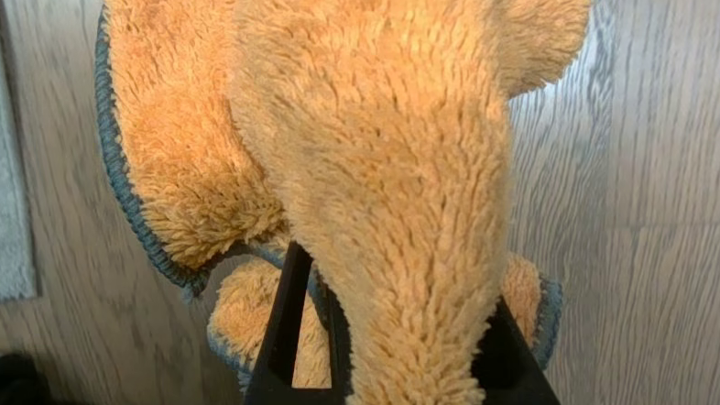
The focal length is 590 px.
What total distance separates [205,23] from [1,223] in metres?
0.501

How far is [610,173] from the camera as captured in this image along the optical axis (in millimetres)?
537

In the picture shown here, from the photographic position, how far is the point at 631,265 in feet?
1.826

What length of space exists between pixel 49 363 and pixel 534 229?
1.602 feet

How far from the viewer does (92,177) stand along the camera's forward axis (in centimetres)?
51.5

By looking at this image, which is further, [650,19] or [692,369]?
[692,369]

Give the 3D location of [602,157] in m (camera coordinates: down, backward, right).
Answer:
(-0.040, -0.533, 0.214)

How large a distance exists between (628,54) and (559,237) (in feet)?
0.556

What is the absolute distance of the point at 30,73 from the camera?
1.625 feet

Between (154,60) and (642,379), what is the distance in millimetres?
606

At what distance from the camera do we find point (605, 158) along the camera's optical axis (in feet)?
1.749

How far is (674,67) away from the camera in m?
0.520

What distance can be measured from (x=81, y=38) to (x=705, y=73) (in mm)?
544

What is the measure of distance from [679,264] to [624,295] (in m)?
0.058

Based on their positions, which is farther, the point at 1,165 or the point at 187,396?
the point at 187,396

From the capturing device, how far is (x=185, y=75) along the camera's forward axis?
0.355ft

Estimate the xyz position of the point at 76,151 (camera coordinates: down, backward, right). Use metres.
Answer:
(-0.046, -0.511, -0.259)

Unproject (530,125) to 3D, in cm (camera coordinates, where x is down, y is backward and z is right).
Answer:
(-6.7, -52.3, 14.8)

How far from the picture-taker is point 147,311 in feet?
1.783

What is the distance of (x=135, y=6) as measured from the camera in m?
0.110
